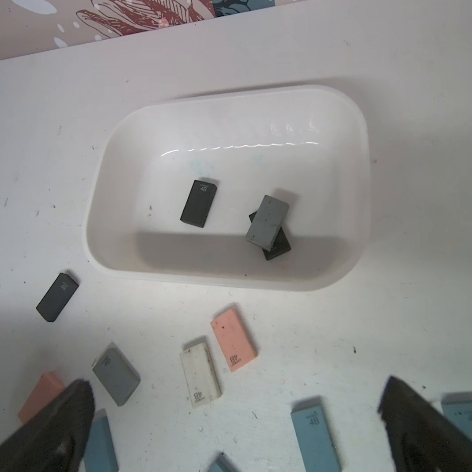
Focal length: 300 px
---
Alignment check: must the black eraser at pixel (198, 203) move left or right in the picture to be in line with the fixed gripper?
Right.

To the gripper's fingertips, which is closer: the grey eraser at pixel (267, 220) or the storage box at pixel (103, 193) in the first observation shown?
The grey eraser.

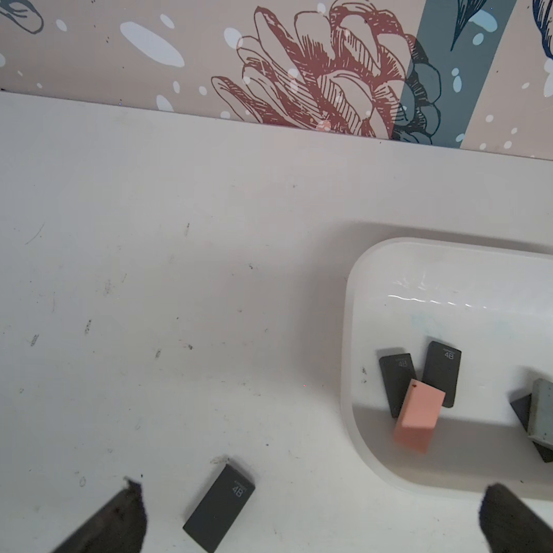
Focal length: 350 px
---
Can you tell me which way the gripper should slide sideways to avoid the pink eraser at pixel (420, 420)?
Left.

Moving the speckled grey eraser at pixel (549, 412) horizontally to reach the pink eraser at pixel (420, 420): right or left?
Left.

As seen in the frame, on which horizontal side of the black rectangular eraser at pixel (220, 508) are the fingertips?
Right.

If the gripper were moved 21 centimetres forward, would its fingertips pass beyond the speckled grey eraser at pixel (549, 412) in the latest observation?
Yes.

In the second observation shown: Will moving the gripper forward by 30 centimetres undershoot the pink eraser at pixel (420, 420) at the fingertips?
No.

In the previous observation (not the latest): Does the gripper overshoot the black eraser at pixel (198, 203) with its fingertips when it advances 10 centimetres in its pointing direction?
No.

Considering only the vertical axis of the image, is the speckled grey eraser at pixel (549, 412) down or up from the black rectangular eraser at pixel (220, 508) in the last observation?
Up.

